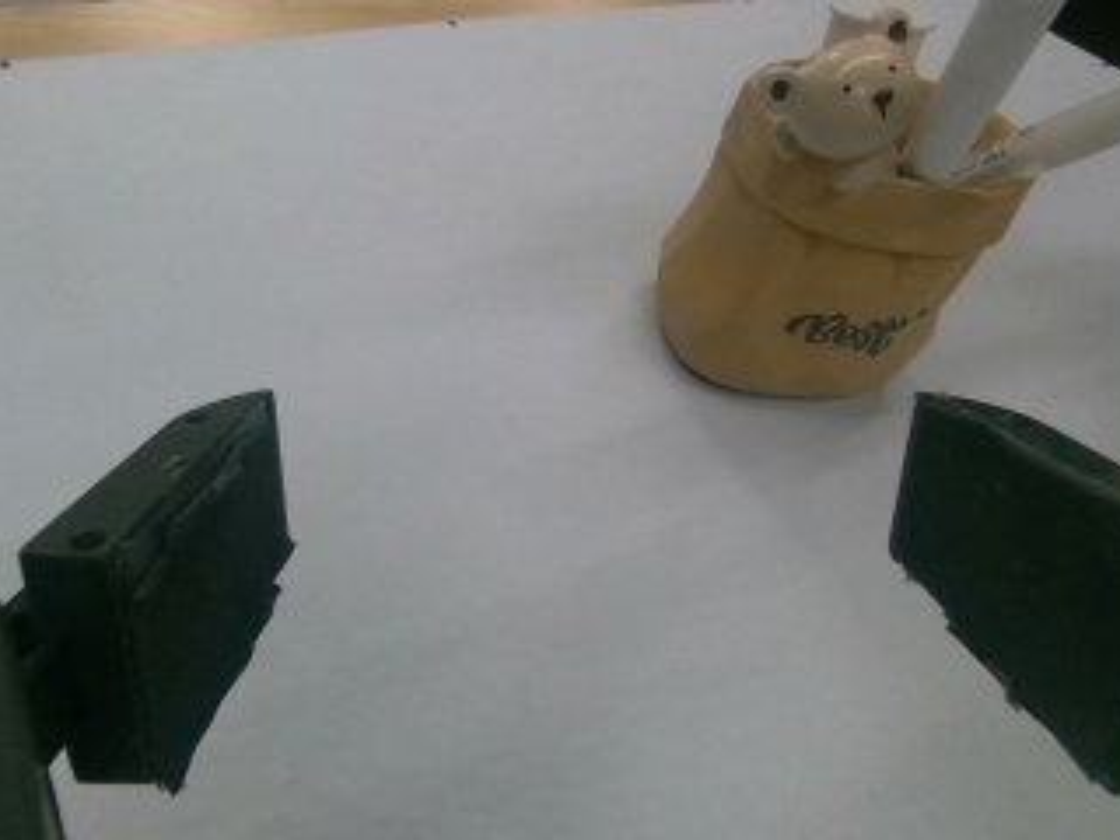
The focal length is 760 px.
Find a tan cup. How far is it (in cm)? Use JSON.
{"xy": [813, 271], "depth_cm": 19.7}
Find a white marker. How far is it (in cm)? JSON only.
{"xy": [978, 78], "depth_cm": 14.8}
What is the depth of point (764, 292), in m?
0.206
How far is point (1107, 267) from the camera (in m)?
0.315
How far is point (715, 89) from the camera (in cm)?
37.5
